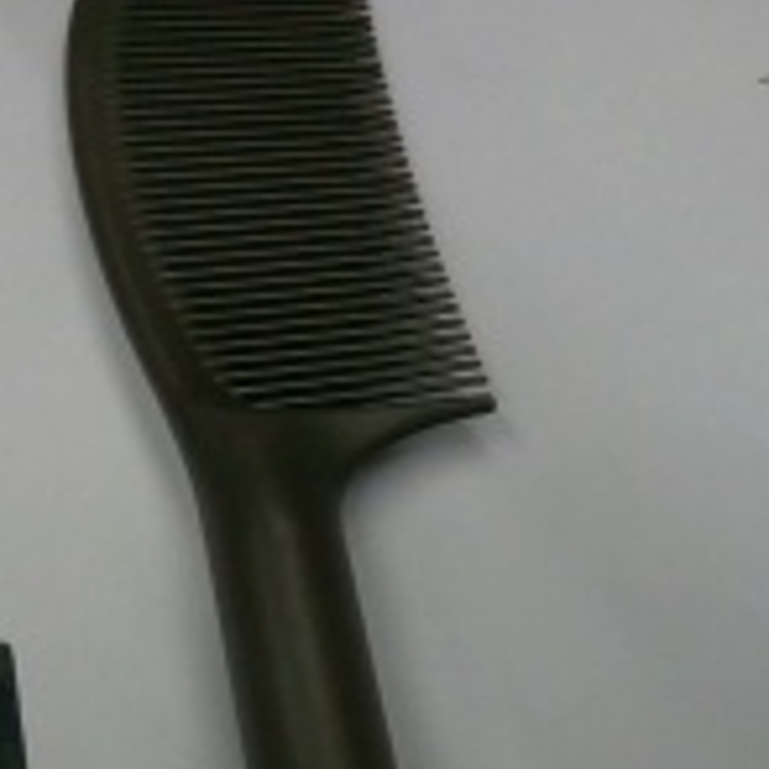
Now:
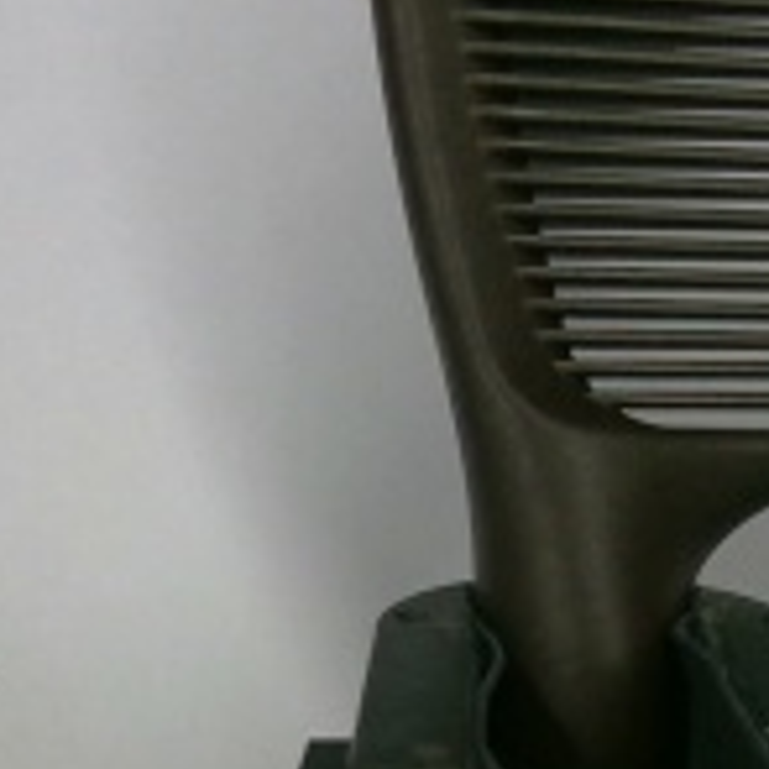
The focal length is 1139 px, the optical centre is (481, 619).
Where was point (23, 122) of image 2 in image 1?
out of view
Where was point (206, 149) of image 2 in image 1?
out of view
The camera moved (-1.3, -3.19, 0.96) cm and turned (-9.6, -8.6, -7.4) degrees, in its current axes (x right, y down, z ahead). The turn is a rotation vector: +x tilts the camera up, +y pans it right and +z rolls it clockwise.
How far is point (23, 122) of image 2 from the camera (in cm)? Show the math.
Match in image 1: out of view, so can't triangulate
Depth: about 16.3 cm
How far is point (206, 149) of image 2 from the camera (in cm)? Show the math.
Match in image 1: out of view, so can't triangulate
Depth: about 16.2 cm
